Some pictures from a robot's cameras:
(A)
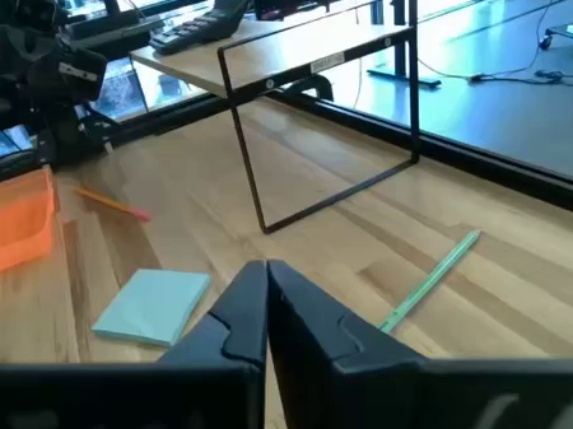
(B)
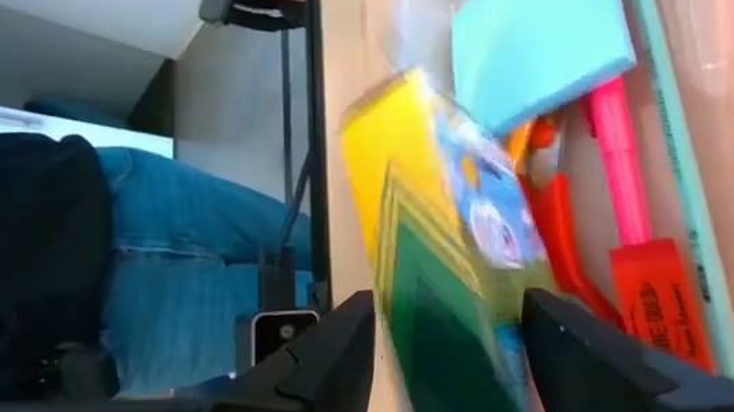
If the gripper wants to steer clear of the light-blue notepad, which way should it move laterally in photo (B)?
left
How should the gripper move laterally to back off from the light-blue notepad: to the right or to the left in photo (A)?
right
